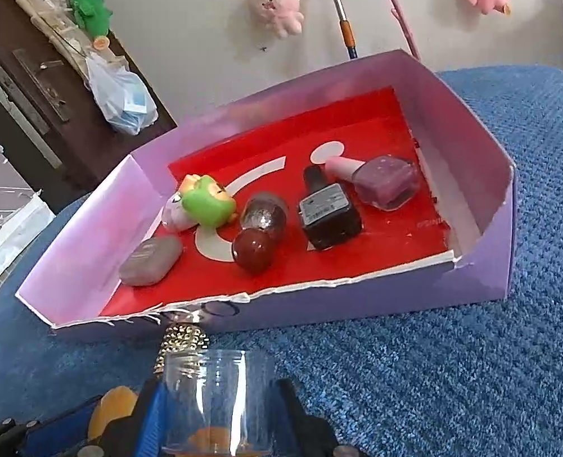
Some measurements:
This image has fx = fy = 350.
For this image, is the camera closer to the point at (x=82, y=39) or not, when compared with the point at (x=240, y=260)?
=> nope
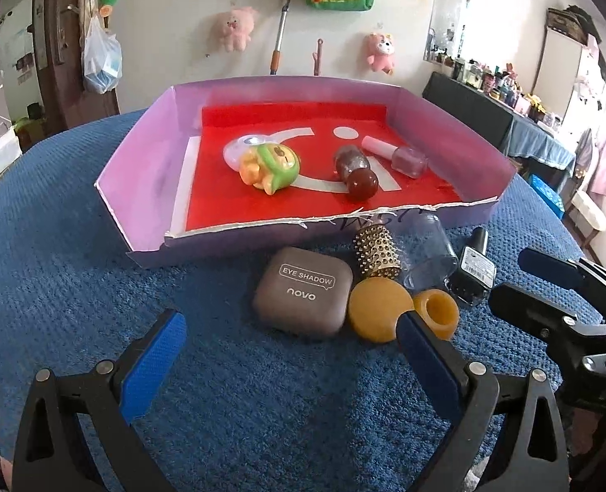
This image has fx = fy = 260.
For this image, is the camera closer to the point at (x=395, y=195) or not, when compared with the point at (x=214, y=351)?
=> nope
